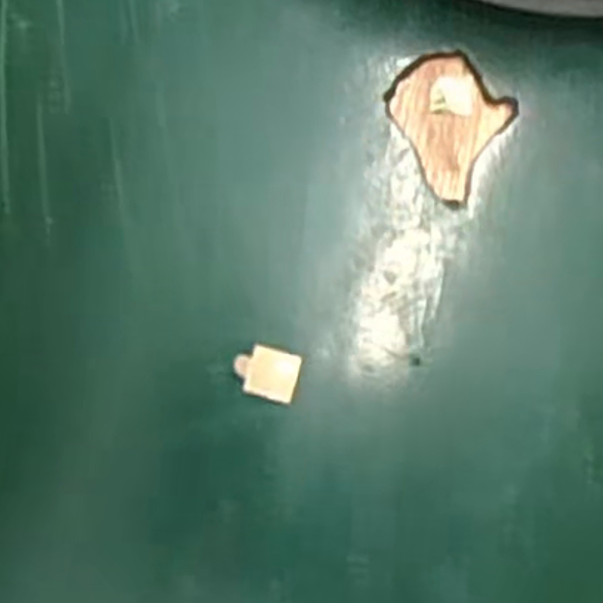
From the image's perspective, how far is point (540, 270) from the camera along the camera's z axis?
0.120 metres

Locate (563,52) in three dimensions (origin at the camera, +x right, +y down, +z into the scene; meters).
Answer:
(0.038, -0.036, 0.130)

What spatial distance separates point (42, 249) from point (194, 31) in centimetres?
4.0

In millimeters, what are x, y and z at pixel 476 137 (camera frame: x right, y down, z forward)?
(25, -24, 128)

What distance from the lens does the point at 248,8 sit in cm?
13.3

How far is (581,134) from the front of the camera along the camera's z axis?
12.7 cm

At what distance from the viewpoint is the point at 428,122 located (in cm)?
12.9

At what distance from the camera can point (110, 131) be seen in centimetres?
12.6

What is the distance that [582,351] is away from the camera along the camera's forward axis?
0.383 ft

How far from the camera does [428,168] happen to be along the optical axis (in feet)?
0.414

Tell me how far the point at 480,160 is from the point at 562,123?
0.013m

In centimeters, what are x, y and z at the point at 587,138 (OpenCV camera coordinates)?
(4.0, -2.3, 12.7)

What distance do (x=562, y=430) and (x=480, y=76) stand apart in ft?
0.171

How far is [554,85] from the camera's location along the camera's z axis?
12.9 centimetres

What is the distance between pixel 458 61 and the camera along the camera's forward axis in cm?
13.1

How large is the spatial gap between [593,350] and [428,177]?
3.2 centimetres
